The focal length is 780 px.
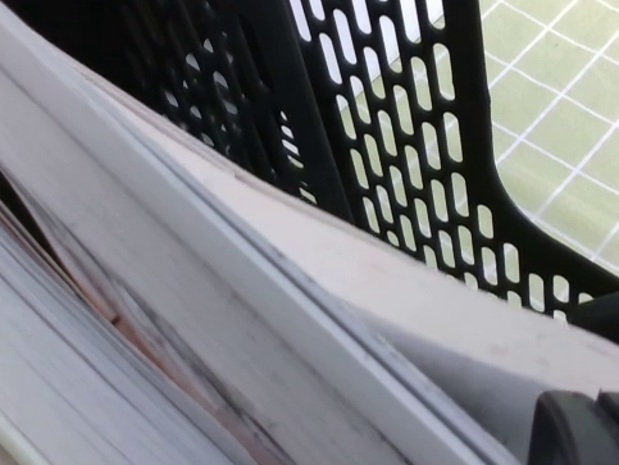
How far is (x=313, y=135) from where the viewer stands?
0.832ft

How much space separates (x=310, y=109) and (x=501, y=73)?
35.6 cm

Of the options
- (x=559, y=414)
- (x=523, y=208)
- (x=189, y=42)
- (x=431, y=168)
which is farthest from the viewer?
(x=523, y=208)

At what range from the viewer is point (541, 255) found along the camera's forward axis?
36.2cm

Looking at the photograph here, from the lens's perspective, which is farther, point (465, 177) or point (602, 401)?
point (465, 177)

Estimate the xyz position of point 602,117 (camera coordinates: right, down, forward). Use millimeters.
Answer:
(198, -78, 539)

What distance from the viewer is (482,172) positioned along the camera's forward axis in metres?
0.351

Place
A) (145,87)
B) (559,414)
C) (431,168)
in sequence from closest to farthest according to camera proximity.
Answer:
(559,414), (145,87), (431,168)

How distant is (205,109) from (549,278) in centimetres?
18.2

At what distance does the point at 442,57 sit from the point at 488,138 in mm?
39

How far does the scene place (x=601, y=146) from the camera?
1.721 ft

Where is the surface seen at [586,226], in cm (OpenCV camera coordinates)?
(17.0, -0.4, 48.8)

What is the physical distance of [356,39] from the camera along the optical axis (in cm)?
34.6

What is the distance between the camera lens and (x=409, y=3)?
0.322 metres

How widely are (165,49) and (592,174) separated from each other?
0.329 meters

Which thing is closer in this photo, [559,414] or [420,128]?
[559,414]

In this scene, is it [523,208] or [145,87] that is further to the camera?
[523,208]

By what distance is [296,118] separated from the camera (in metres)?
0.250

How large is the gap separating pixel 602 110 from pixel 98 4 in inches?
14.85

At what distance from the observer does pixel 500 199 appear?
357 millimetres

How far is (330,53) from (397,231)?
0.358 ft

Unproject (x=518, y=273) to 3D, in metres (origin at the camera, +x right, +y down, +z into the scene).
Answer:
(0.103, 0.020, 0.387)

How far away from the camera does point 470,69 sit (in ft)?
1.021
